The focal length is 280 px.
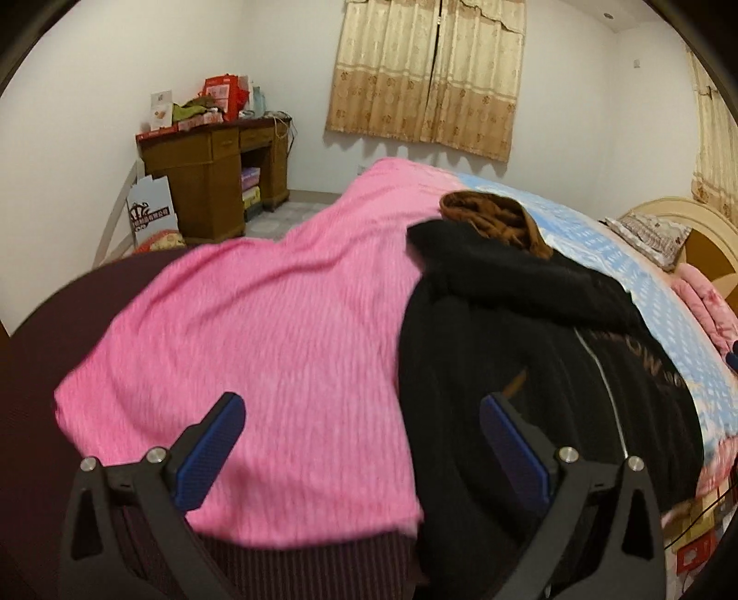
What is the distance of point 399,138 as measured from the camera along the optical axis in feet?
6.214

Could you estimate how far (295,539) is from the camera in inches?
4.40

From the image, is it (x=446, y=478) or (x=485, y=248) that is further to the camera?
(x=485, y=248)

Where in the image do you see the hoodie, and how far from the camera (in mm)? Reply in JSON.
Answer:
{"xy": [531, 323], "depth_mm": 293}

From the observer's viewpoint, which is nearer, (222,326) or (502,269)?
(222,326)

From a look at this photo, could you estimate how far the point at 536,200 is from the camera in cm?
115.3

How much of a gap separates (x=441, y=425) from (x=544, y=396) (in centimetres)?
11.3

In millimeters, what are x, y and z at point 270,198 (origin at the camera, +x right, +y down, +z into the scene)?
(-720, -932, 1962)

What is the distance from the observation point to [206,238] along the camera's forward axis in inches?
54.93

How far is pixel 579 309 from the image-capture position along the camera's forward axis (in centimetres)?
30.8

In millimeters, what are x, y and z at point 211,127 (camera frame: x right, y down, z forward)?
(-759, -949, 1006)

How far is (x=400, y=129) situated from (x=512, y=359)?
222.1 cm

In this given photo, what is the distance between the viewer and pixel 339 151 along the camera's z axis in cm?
203.3

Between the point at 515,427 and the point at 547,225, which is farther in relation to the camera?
the point at 547,225

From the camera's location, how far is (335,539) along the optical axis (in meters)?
0.115

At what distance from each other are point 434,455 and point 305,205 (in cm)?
233.2

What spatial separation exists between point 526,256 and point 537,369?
21.3cm

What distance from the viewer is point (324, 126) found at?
191.3cm
